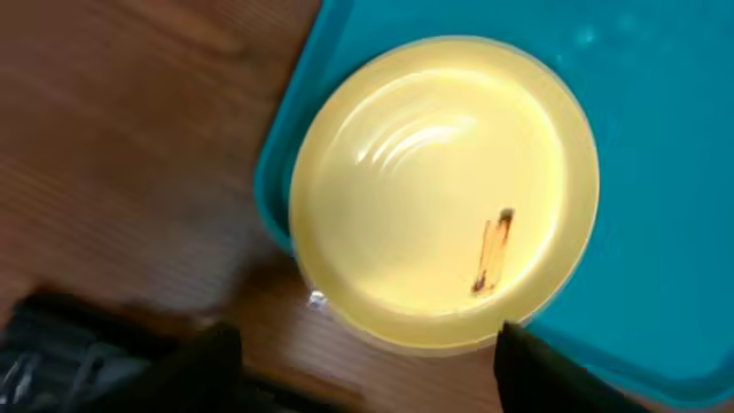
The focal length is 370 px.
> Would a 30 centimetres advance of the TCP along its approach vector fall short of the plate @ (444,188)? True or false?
false
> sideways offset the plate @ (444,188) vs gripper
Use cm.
4.7 centimetres to the right
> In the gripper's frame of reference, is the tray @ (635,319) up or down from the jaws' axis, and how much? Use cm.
13.0 centimetres down
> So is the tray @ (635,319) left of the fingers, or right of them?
right
